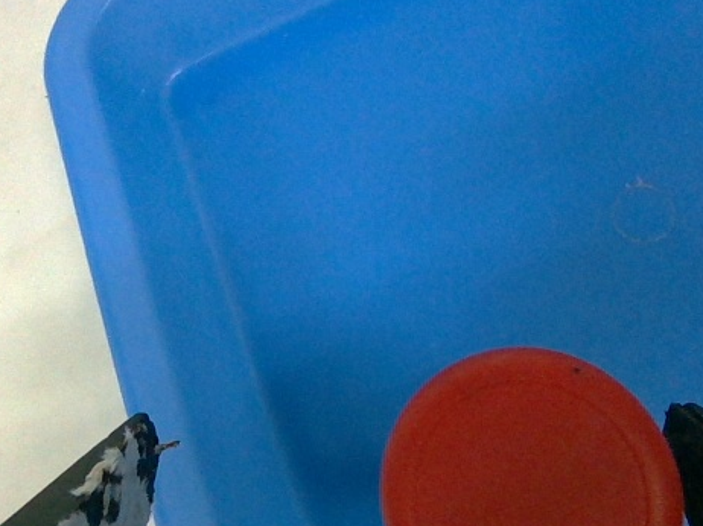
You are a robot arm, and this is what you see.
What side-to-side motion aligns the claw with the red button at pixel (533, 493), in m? Right by 0.013 metres.
